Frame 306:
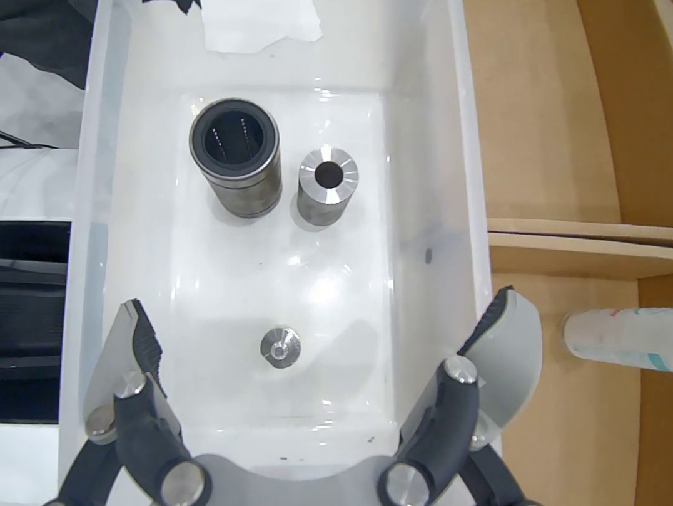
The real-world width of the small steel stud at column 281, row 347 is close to 24 millimeters.
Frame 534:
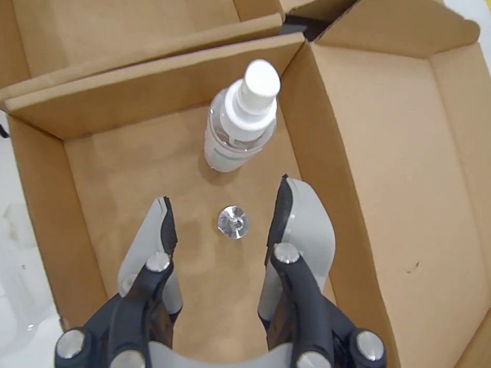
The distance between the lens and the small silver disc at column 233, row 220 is 232 millimeters.
